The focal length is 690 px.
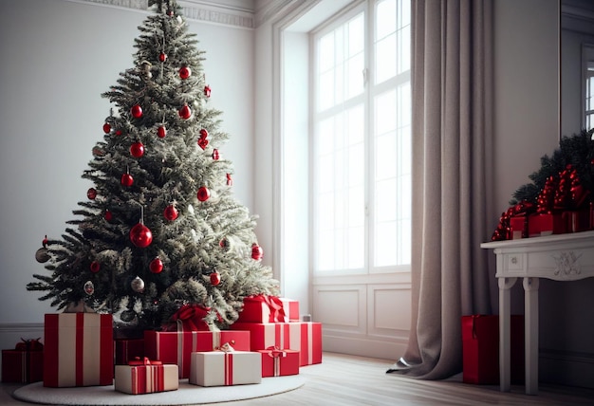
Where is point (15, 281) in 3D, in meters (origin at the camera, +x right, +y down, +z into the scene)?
(-2.40, 0.67, 5.92)

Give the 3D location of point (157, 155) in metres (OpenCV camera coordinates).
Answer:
(-0.87, -0.30, 4.33)

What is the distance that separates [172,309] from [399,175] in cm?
213

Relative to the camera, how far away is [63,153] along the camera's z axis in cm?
623

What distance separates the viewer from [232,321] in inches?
172

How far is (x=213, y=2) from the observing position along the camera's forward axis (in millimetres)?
7012

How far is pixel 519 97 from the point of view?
12.8 feet

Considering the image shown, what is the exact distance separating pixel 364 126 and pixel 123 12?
8.57 ft

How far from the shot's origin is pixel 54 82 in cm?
627

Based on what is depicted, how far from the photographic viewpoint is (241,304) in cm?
448

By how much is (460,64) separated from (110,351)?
8.47 feet

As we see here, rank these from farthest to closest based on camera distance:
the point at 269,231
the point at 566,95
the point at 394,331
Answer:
the point at 269,231, the point at 394,331, the point at 566,95

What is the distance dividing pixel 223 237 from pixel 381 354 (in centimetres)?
172

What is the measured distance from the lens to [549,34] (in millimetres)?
3738

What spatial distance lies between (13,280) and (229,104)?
8.67 ft

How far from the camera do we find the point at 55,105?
6.25 meters

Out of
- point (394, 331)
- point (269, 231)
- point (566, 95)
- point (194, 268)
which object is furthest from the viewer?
point (269, 231)

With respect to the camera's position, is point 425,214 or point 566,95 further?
point 425,214

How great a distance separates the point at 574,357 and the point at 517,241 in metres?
0.73

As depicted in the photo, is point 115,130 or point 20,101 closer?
point 115,130

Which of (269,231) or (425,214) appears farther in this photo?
(269,231)

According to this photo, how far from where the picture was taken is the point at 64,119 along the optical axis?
6266mm

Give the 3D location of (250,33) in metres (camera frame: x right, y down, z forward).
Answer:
(-0.48, -1.76, 7.22)
